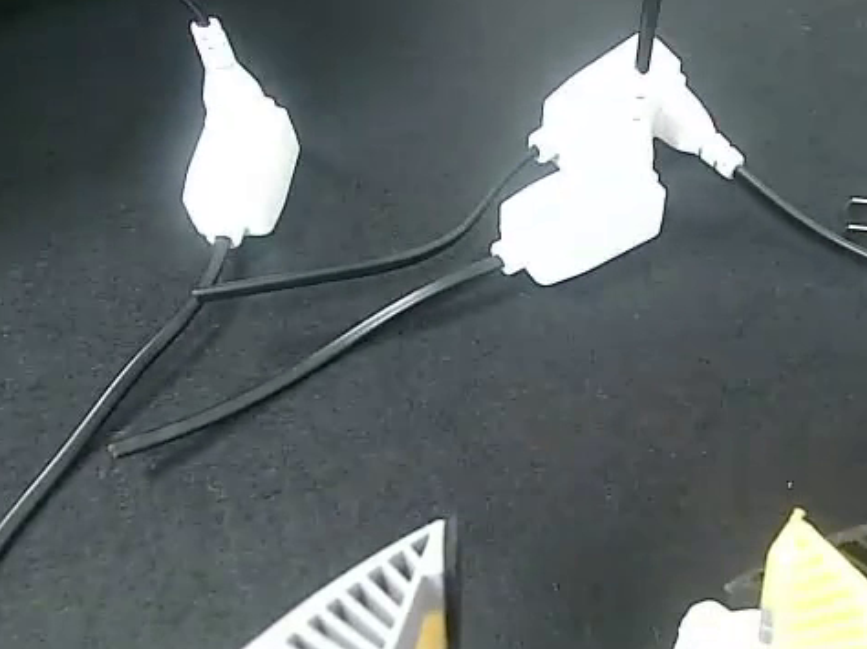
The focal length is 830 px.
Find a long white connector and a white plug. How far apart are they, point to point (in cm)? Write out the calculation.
Long white connector: at (599, 207), depth: about 26.2 cm
White plug: at (246, 156), depth: about 27.7 cm
Offset in the image plane: about 11.7 cm
Depth offset = 27.7 - 26.2 = 1.5 cm
Straight-line distance = sqrt(offset in the image plane^2 + depth offset^2) = sqrt(11.7^2 + 1.5^2) = 11.8 cm
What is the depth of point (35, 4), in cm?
35.4
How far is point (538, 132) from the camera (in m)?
0.284
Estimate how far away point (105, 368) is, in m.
0.260
